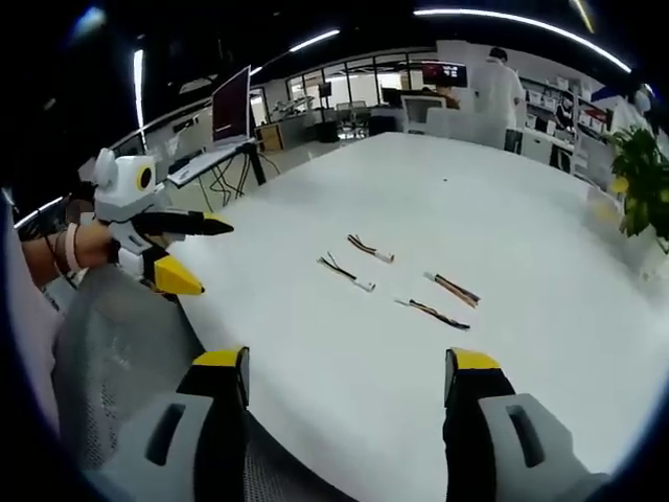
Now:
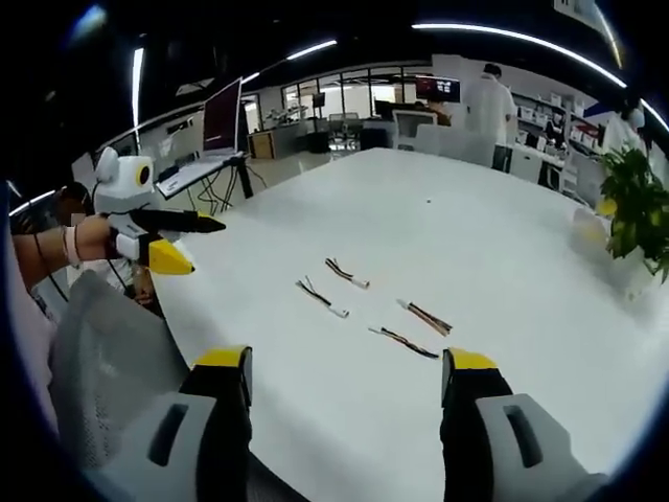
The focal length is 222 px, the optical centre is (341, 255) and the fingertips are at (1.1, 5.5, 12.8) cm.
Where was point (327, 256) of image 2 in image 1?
[349, 233]
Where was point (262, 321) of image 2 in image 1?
[284, 299]
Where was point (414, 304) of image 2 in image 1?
[441, 276]
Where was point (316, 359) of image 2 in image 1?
[342, 334]
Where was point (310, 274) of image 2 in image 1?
[333, 250]
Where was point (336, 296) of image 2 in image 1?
[360, 270]
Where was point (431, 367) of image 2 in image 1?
[462, 339]
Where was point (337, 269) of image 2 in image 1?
[359, 244]
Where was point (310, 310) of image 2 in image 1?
[334, 285]
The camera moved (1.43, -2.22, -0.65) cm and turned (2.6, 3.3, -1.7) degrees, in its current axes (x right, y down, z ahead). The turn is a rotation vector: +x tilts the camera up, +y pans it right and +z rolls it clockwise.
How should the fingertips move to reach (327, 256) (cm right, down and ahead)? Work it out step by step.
Match in image 1: (349, 233)
Lens distortion: small
Corrected for the turn = (349, 233) rotated by (-2.6, -3.3, 1.7) degrees = (337, 243)
Parallax in y = 243 - 256 = -13 px
Pixels from centre = 243 - 255 = -12 px
Depth = (focal length · move down - pixels from centre · move ahead) / parallax = (222 · (-2.22) - (-12) · (-0.65)) / (-13) = (-492.84 - 7.8) / (-13) = -500.64 / (-13) = 38.5 cm
Right of the camera = (x - centre x) · depth / focal length = (327 - 341) · 38.5 / 222 = -2.4 cm
Down from the camera = (y - centre y) · depth / focal length = (256 - 255) · 38.5 / 222 = 0.2 cm
Offset = (right, down, depth) - fingertips = (-2.4, 0.2, 38.5) - (1.1, 5.5, 12.8) = (-3.5, -5.3, 25.7) cm
Between the fingers? no
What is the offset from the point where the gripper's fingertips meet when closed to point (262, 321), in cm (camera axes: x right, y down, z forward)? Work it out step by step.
Match in image 1: (284, 299)
Lens distortion: too large to triangulate
Depth ≈ 28.1 cm
Right of the camera ≈ -10.8 cm
Down from the camera ≈ 9.0 cm
Offset = (right, down, depth) - fingertips = (-10.8, 9.0, 28.1) - (1.1, 5.5, 12.8) = (-11.9, 3.5, 15.3) cm
Between the fingers? no
